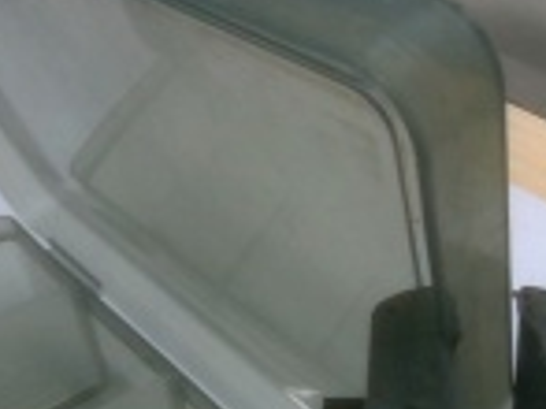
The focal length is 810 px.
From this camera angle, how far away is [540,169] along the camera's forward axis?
1.323 ft

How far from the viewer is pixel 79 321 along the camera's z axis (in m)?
0.246

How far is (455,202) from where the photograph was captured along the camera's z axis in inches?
3.39

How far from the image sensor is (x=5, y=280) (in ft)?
0.904

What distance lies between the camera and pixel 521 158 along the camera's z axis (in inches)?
16.26

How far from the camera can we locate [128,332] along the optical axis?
23.1cm
